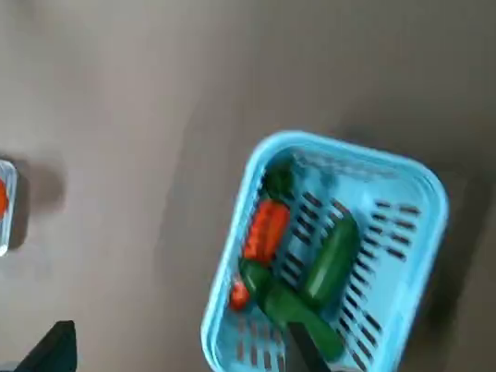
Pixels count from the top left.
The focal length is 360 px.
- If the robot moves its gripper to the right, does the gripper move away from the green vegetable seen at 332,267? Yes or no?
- No.
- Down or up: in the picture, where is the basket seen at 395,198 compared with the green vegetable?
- Up.
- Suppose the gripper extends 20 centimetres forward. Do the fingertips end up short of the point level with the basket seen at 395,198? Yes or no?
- Yes.
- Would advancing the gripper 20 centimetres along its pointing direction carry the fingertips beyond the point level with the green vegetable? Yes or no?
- No.
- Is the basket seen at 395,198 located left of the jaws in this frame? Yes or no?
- No.
